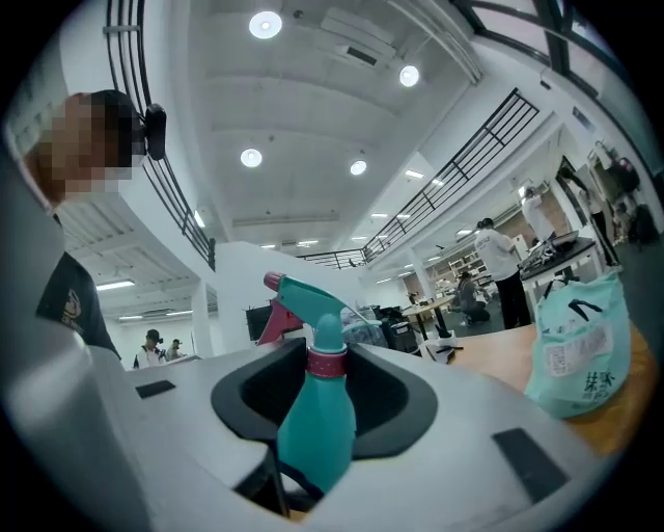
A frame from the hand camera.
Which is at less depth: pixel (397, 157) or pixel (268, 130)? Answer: Pixel (268, 130).
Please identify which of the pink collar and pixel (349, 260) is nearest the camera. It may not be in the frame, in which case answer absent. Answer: The pink collar.
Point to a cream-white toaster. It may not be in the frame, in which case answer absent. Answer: absent
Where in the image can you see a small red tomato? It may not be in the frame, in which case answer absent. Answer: absent
